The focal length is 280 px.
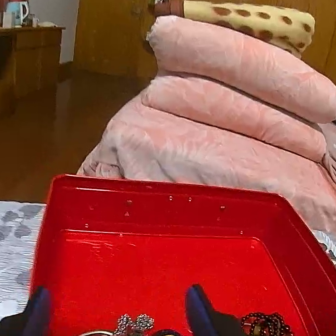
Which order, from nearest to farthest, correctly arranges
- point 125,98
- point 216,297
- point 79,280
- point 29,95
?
point 79,280 → point 216,297 → point 29,95 → point 125,98

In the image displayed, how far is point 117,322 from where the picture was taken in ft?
0.631

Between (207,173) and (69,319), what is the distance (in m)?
0.534

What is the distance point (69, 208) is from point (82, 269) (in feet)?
0.196

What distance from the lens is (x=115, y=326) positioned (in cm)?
18.9

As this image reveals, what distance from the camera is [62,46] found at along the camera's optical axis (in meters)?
3.233

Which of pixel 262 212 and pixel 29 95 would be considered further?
pixel 29 95

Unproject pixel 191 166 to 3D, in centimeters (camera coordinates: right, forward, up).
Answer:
(5.7, 67.6, 0.5)

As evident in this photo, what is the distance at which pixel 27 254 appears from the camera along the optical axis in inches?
8.85

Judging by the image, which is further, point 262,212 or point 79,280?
point 262,212

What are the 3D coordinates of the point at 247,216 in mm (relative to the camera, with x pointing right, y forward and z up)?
(93, 309, -53)

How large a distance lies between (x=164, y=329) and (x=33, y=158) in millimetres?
1338

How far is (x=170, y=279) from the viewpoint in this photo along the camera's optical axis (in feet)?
0.813

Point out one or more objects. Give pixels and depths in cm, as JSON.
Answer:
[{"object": "red tray", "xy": [163, 198], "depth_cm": 27.3}]

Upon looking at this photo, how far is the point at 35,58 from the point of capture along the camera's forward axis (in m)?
2.039

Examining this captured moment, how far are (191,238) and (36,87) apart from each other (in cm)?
235.0

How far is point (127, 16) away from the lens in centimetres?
325.9

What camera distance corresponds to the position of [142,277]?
241 mm
